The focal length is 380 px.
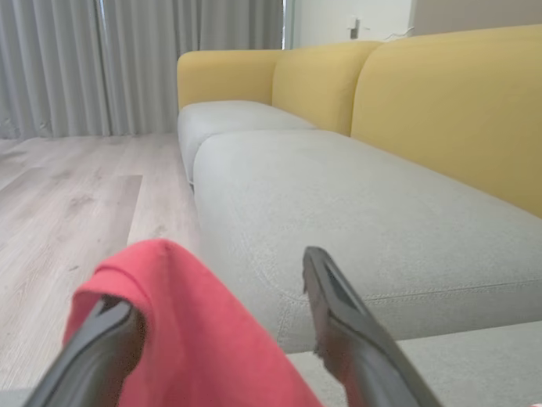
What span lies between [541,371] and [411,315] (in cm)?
17.7

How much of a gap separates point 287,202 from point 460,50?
0.656 metres

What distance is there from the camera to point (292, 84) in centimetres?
217.8

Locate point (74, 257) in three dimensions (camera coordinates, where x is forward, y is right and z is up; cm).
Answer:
(120.8, -65.5, -17.9)

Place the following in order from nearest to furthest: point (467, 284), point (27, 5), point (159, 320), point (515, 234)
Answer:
1. point (159, 320)
2. point (467, 284)
3. point (515, 234)
4. point (27, 5)

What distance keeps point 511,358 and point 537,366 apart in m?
0.019

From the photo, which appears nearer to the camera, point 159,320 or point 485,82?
point 159,320

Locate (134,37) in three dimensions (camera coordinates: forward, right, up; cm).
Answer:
(313.9, -113.1, 137.0)

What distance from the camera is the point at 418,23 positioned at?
1.640 meters

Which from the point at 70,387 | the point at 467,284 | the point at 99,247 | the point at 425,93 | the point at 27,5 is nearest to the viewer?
the point at 70,387

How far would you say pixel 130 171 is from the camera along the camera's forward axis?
2.197m

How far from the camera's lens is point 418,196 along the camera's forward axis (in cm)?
74.3

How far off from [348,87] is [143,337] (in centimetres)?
158.9

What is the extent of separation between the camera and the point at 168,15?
3.157 metres

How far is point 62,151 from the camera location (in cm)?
269.3

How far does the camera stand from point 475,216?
670mm

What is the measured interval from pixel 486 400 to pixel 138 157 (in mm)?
2546

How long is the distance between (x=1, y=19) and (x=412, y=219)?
3.547 metres

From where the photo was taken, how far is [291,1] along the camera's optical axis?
317.4 centimetres

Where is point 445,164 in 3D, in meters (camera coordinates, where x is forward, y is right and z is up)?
(1.028, 0.438, 0.096)

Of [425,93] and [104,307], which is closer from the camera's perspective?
[104,307]

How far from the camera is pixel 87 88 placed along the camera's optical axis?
10.358 feet

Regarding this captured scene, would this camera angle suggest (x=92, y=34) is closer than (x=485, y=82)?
No
